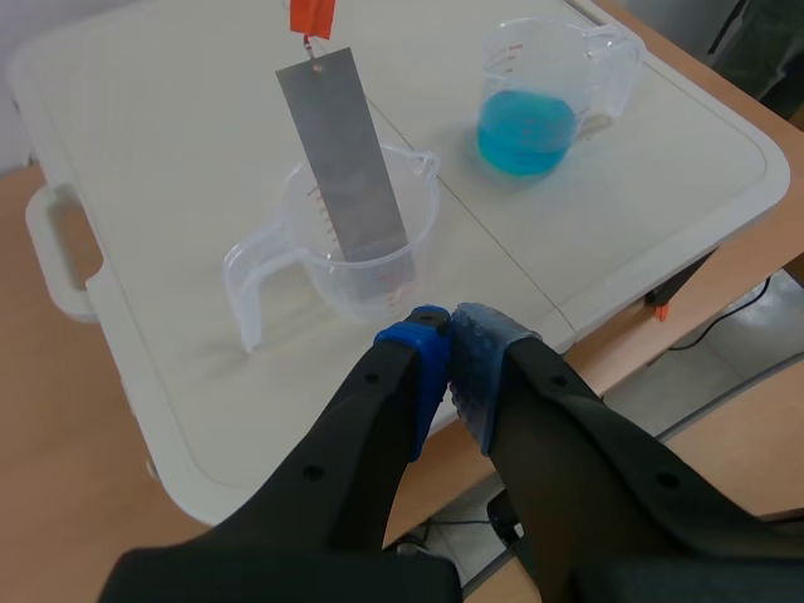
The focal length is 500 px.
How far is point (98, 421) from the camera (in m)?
0.52
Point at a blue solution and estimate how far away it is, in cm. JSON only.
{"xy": [525, 131], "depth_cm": 35.8}
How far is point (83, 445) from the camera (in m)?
0.51
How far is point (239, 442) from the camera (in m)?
0.30
